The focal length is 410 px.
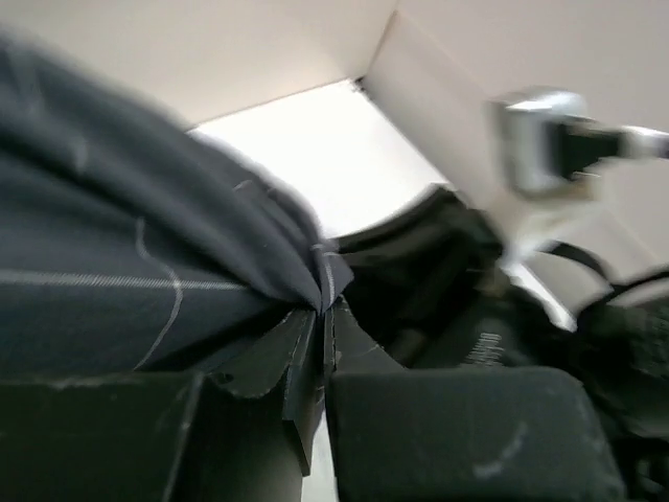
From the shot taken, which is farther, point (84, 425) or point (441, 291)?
point (441, 291)

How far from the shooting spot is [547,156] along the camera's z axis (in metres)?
0.157

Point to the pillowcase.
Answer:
(125, 261)

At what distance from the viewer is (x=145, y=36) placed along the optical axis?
468 millimetres

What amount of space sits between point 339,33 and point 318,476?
0.671 meters

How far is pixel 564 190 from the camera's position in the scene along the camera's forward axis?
161 mm

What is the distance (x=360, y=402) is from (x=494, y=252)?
0.173 meters

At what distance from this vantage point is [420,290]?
6.85 inches

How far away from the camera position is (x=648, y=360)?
15.9 cm

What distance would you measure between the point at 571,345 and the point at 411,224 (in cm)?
9.9

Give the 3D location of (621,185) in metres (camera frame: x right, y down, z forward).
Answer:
(0.419, -0.095, 0.582)

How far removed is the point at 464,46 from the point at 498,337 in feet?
2.081

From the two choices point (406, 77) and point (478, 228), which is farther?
point (406, 77)

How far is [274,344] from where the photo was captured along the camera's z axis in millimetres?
93

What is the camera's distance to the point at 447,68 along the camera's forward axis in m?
0.708

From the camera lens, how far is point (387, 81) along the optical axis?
0.821 m

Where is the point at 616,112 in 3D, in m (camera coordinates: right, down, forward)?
(0.386, -0.190, 0.546)

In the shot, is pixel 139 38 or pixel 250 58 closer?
pixel 139 38
